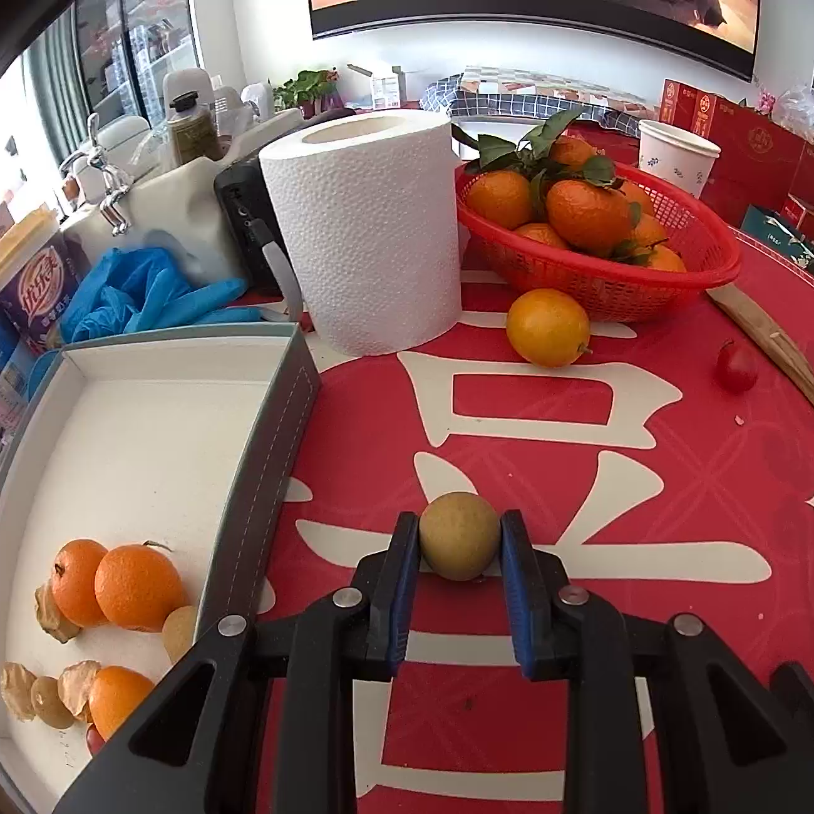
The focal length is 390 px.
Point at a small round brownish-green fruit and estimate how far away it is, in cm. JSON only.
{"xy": [459, 543], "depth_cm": 10.3}
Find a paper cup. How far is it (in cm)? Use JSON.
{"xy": [677, 157], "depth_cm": 20.1}
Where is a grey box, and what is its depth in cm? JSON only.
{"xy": [154, 439], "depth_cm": 14.9}
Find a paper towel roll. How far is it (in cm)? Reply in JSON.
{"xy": [367, 232], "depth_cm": 12.5}
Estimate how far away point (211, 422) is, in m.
0.154
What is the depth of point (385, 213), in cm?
12.1
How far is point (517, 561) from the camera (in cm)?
9.2
